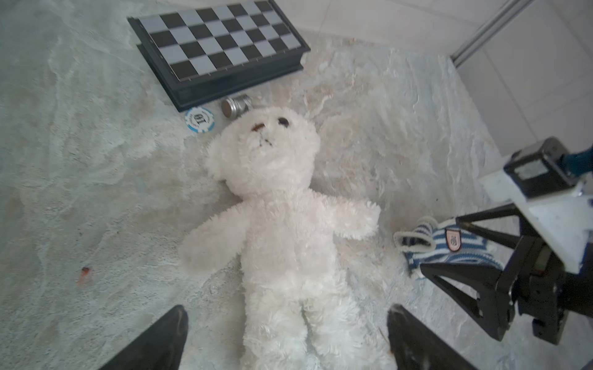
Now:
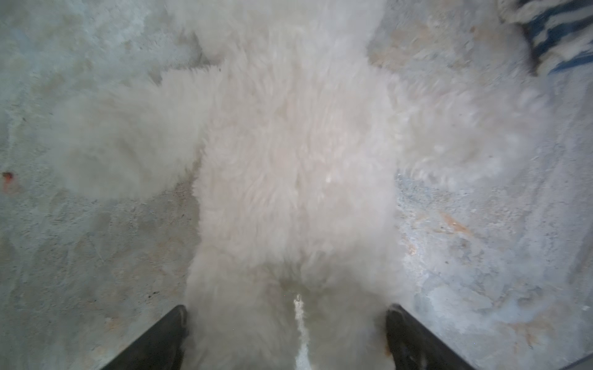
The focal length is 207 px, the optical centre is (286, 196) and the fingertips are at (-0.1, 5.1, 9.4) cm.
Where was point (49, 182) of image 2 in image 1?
[116, 281]
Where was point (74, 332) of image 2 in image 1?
out of view
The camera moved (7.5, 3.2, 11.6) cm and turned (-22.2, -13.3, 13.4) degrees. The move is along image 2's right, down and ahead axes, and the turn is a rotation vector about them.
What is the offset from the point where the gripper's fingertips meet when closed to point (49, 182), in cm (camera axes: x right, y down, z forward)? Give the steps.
Same point in image 1: (116, 281)
Lens distortion: small
Without the rotation = (116, 281) rotated by (22.2, 13.3, -13.4) degrees = (206, 216)
Disparity in x = 206 − 49 = 157 px
Pixels from centre = 206 − 286 = -80 px
Depth = (focal length × move right − pixels from centre × move ahead) ÷ disparity = (207 × 7.5 − (-80) × 11.6) ÷ 157 = (1552.5 − (-928)) ÷ 157 = 2480.5 ÷ 157 = 15.8 cm
Right of the camera = (x − centre x) × depth ÷ focal length = (49 − 286) × 15.8 ÷ 207 = -18.1 cm
Down from the camera = (y − centre y) × depth ÷ focal length = (182 − 196) × 15.8 ÷ 207 = -1.1 cm
Offset = (right, down, depth) − fingertips = (-18.1, -1.1, 15.8) − (-0.1, 5.1, 9.4) = (-18.0, -6.2, 6.4) cm
Is that point where the fingertips would close? no
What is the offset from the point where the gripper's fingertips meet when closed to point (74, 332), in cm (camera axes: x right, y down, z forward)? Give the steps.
Same point in image 1: out of view, so can't triangulate
Depth ≈ 16.3 cm
Right of the camera ≈ -16.8 cm
Down from the camera ≈ 10.0 cm
Offset = (right, down, depth) − fingertips = (-16.8, 10.0, 16.3) − (-0.1, 5.1, 9.4) = (-16.7, 4.9, 6.9) cm
Is that point where the fingertips would close? no
